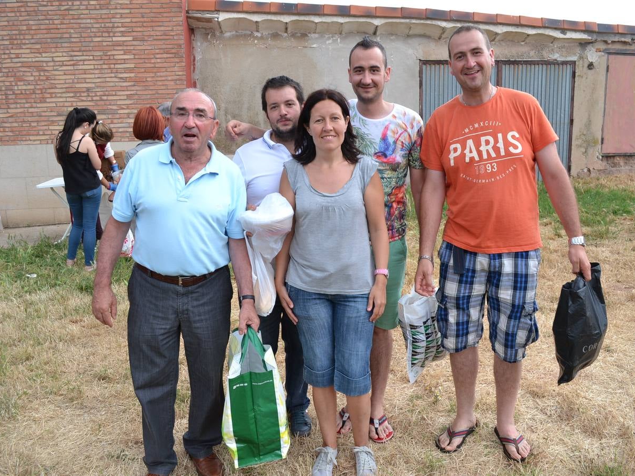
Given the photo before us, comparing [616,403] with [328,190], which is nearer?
[328,190]

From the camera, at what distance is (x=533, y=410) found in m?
3.18

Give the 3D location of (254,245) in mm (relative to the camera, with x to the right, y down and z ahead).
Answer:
(-290, 35, 2495)

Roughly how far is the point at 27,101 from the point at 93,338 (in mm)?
5670

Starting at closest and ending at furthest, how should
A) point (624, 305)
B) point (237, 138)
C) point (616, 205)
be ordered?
1. point (237, 138)
2. point (624, 305)
3. point (616, 205)

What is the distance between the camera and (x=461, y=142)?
2.53 meters

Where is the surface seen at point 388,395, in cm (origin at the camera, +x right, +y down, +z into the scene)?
(45, 99, 342)

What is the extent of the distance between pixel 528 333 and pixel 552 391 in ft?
3.52

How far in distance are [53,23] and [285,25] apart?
3.56m

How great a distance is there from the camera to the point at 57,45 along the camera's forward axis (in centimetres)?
827

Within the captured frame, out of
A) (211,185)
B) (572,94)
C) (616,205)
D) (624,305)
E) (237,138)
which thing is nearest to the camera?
(211,185)

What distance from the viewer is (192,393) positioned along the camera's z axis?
8.60 feet

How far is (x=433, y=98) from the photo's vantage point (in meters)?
10.1

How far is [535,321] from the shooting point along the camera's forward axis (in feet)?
8.39

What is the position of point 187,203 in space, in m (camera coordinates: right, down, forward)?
(-0.56, -0.15, 2.33)

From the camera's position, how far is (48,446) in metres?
2.97

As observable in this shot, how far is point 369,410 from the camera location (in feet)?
8.49

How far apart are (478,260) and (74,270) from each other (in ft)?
16.1

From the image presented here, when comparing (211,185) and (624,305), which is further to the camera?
(624,305)

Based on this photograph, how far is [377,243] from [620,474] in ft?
5.16

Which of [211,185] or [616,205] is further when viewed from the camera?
[616,205]

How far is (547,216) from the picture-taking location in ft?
26.3

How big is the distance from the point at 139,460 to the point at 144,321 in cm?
90
